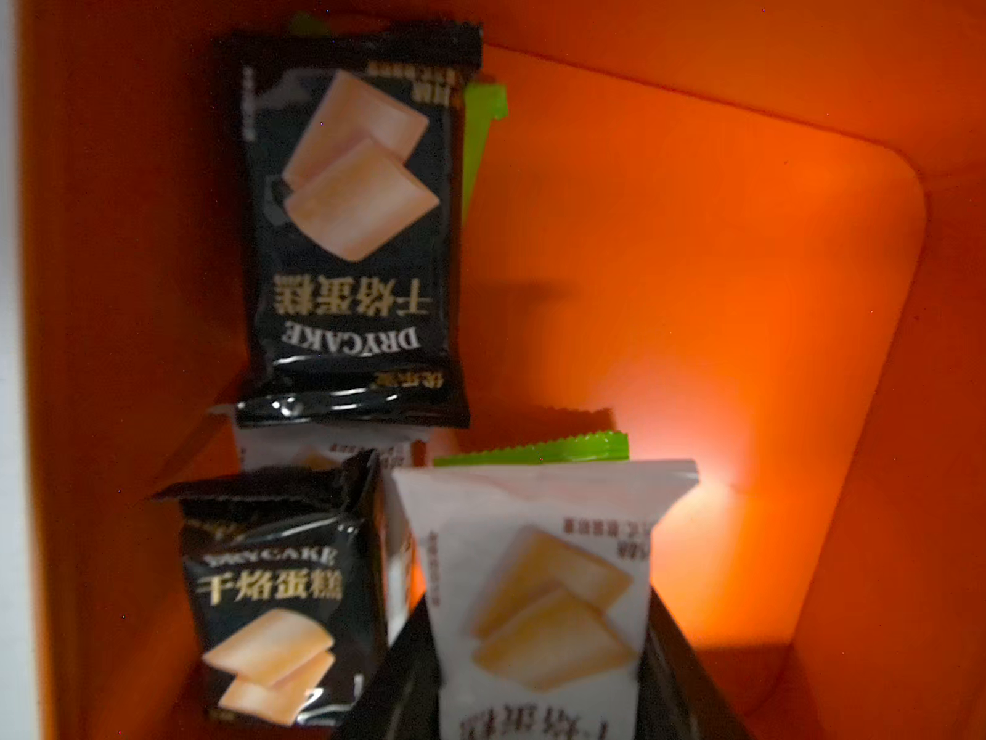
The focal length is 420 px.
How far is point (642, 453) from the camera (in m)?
0.129
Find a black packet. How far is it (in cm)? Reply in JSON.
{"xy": [278, 541], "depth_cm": 9.2}
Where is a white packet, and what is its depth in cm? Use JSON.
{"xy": [533, 538], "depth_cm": 6.8}
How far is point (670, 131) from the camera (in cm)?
11.2
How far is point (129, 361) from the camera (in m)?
0.079
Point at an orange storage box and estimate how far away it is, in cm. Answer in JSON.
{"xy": [800, 255], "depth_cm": 12.0}
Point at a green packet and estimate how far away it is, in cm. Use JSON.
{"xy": [603, 445], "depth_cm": 11.5}
